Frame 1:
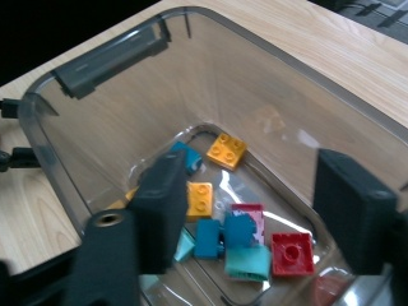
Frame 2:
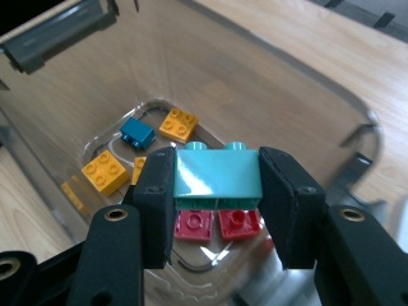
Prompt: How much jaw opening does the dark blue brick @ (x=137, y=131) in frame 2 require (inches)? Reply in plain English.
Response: roughly 1.4 inches

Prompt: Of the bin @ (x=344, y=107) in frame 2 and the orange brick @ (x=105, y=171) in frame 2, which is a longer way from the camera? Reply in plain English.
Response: I think the orange brick.

